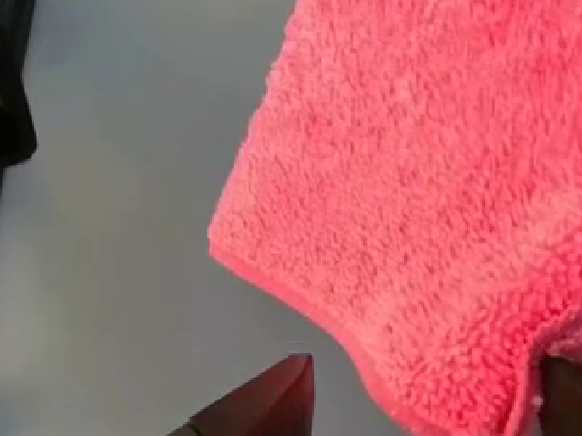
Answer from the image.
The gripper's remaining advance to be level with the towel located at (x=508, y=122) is 1.3 inches.
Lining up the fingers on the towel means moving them 0.8 inches to the right and 1.8 inches up.
